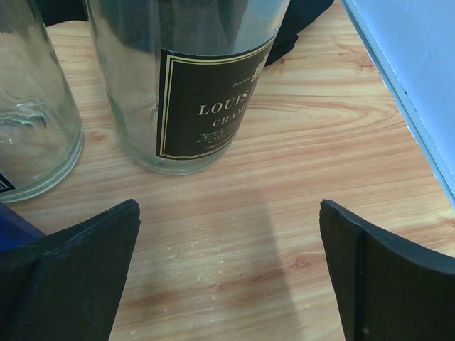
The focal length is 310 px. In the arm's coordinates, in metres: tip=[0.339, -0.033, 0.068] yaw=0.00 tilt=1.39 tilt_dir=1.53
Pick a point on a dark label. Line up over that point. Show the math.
Dark label: pixel (192, 71)
Spot straight below the gripper: (213, 239)
Error right in the picture ≈ -0.024 m
Error up in the picture ≈ 0.033 m
Picture right, in the arm's axes = (cos(yaw), sin(yaw)) = (cos(0.00), sin(0.00)) = (1.000, 0.000)
Picture up, in the arm's axes = (-sin(yaw), cos(yaw)) = (0.000, 1.000)
Move = error right · picture right + error up · picture up = -0.024 · (1.000, 0.000) + 0.033 · (0.000, 1.000) = (-0.024, 0.033) m
New position = tip + move = (0.339, -0.033) + (-0.024, 0.033) = (0.315, 0.000) m
Distance to move = √((-0.024)² + 0.033²) = 0.041 m
Lined up before moving (within 0.02 m)? 0.041 ≥ 0.02, so no
